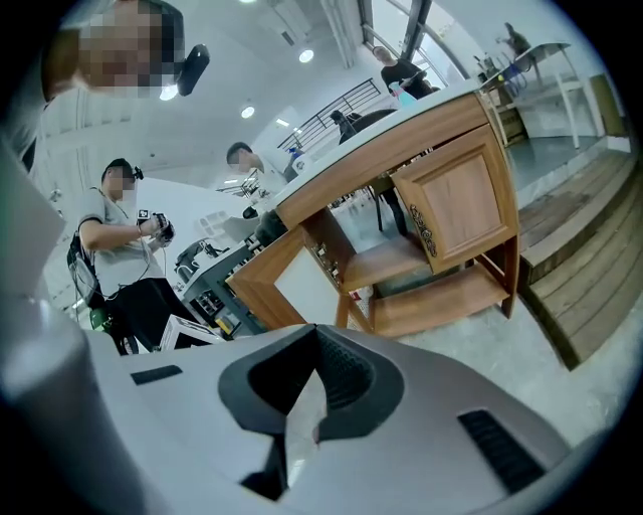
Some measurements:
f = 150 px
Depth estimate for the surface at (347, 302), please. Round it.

Seen from the camera, the surface at (347, 302) lies at a depth of 0.48 meters.

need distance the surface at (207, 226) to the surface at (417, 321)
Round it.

The real-world distance between the surface at (207, 226) and the surface at (417, 321) is approximately 4.21 meters.

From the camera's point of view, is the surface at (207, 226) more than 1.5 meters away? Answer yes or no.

yes

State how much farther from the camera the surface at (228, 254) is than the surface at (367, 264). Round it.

Behind the surface at (367, 264), at a greater camera distance, sits the surface at (228, 254), by 0.34 meters.

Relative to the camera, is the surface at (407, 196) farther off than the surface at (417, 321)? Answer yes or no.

no

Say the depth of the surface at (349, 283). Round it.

The range from the camera to the surface at (349, 283) is 0.51 meters.

